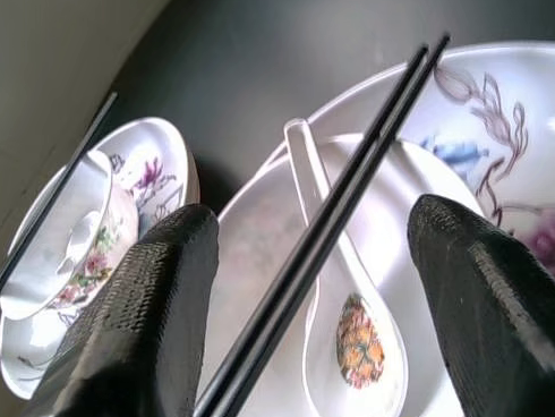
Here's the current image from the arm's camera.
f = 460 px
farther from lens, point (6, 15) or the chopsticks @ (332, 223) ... Point (6, 15).
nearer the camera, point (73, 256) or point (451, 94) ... Point (451, 94).
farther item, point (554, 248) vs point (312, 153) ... Point (312, 153).
